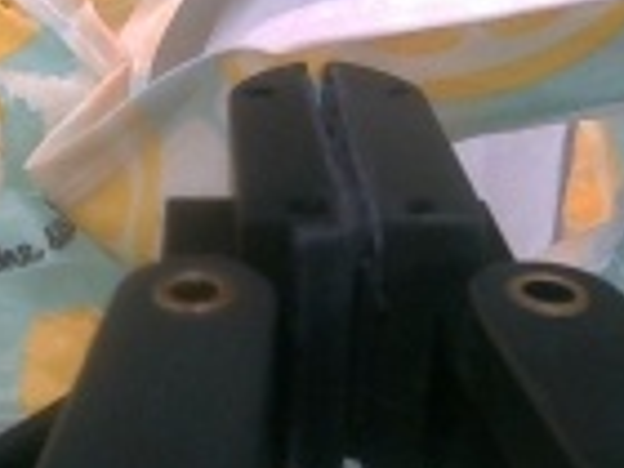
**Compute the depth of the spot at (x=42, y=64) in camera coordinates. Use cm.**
That's 19.1 cm.

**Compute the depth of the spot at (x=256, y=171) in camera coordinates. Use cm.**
That's 9.7 cm.

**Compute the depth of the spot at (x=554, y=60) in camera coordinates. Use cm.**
That's 13.3 cm.

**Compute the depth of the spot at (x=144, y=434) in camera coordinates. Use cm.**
That's 6.4 cm.

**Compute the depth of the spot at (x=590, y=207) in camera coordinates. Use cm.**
That's 20.6 cm.

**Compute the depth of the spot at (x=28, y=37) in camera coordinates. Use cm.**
That's 19.2 cm.

